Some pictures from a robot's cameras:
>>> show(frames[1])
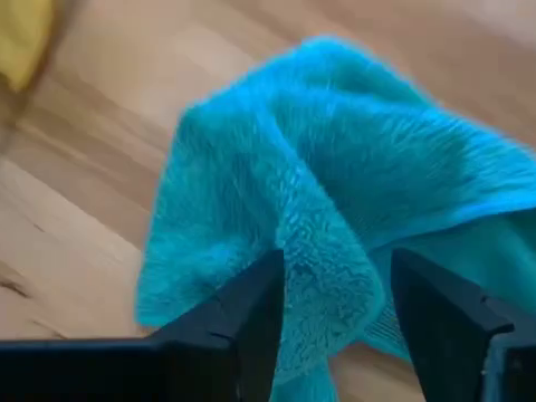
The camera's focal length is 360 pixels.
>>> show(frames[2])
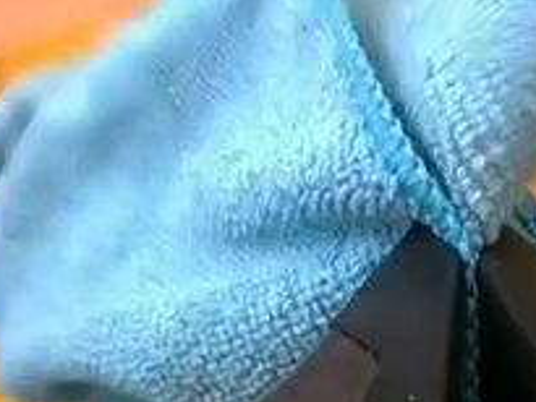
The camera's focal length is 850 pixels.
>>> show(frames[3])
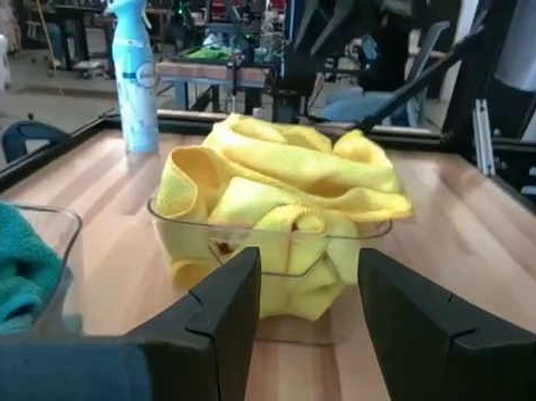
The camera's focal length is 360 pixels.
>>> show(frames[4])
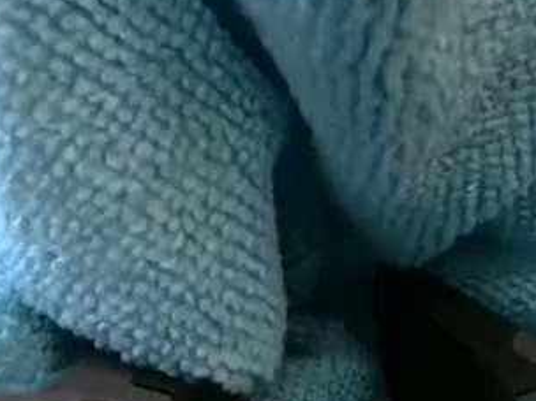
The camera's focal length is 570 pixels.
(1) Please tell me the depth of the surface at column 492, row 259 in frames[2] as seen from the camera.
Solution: 3.5in
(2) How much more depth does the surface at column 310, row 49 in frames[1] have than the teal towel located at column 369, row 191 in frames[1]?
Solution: 0.8in
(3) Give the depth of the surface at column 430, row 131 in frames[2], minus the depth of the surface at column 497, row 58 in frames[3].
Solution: -21.2in
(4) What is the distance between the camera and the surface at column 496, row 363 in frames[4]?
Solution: 2.6in
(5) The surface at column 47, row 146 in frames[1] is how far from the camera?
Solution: 7.5in
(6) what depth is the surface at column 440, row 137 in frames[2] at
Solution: 3.9in
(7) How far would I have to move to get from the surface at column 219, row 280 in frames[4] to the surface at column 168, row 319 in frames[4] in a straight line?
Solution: 0.3in
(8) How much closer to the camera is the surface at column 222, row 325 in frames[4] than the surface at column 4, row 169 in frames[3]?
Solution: 16.9in
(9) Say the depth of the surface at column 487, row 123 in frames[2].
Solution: 3.8in
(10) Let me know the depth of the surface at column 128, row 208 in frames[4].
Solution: 2.5in
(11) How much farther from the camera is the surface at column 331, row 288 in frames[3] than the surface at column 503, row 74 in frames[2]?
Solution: 5.8in
